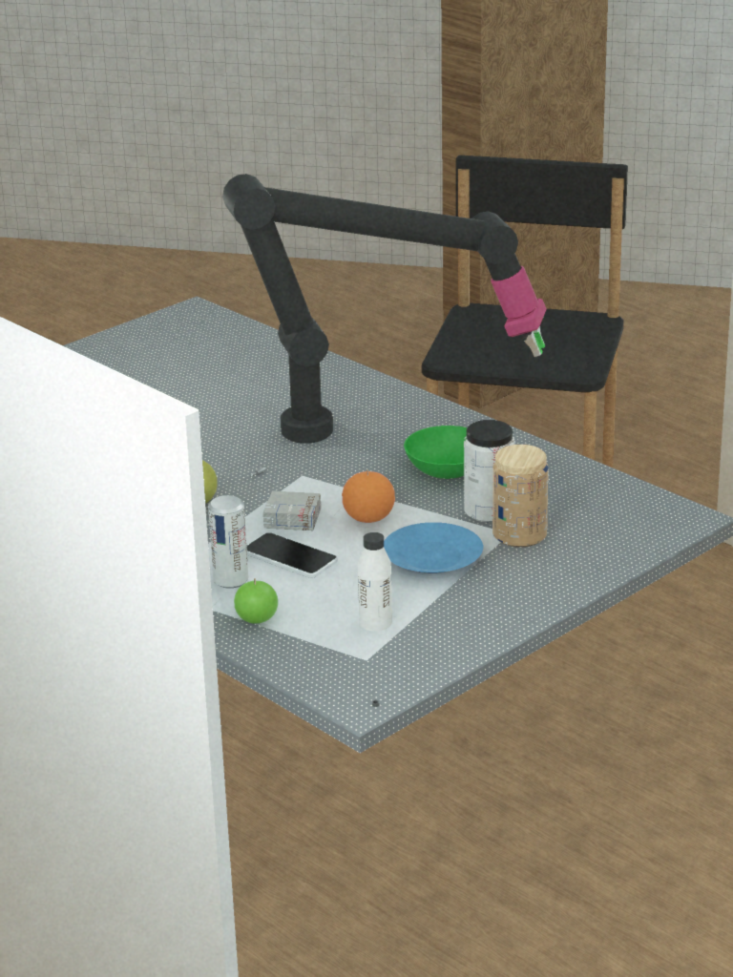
From the bowl at x=437, y=450 to the jar at x=520, y=495 it is 0.35 metres.
Looking through the camera, point x=277, y=536 is about 3.14 metres away.
The distance from point x=277, y=536 to the box at x=292, y=510 is 0.05 metres.
The estimated depth of the phone at x=290, y=555 from the camera is 3.09 metres.
The box at x=292, y=510 is at a depth of 3.17 metres.
